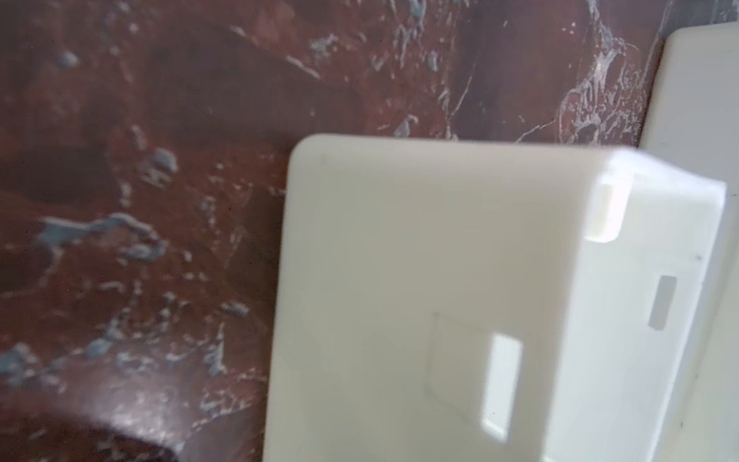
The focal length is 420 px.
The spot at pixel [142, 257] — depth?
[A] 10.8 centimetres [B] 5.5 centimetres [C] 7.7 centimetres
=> C
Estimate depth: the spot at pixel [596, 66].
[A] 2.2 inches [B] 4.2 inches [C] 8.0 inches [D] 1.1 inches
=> C
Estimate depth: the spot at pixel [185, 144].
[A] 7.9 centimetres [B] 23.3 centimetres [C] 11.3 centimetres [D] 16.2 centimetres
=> A
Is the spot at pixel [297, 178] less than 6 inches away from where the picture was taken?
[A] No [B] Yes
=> B
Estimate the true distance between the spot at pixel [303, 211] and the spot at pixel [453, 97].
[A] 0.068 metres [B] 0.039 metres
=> A
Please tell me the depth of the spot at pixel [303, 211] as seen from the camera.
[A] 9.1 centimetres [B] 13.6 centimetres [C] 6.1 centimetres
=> A
